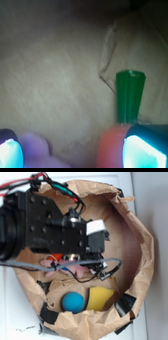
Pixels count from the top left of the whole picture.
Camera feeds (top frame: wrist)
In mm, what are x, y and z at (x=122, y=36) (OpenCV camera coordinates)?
(28, -34, 103)

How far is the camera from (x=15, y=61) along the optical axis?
0.299ft

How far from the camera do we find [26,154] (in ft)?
0.264

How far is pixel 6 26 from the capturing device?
88 mm

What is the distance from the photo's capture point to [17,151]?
7.3 cm

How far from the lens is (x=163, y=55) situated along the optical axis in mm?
103

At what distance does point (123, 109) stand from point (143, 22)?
0.211 ft

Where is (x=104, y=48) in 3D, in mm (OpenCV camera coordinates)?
(14, -25, 101)

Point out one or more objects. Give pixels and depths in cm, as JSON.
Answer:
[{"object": "carrot", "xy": [111, 155], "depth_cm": 8.6}, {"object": "pink plush bunny", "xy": [45, 164], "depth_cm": 8.1}, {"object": "dark green stem", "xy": [130, 96], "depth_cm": 9.4}]

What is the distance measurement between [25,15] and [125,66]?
7.7cm

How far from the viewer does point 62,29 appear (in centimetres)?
9.9

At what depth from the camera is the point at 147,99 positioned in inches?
3.83

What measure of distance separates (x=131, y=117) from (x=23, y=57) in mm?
82

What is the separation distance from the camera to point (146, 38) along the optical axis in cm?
10.3

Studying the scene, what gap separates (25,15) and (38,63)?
33 mm
